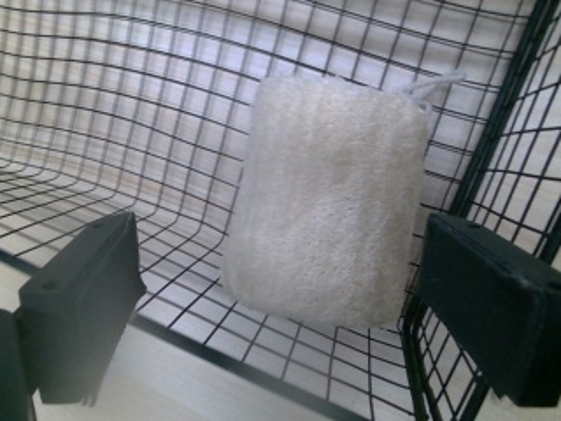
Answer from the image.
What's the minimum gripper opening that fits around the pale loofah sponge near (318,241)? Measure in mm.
57 mm
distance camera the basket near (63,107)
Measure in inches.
9 in
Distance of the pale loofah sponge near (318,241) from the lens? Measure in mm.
115 mm
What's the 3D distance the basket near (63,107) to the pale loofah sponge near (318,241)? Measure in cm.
18 cm
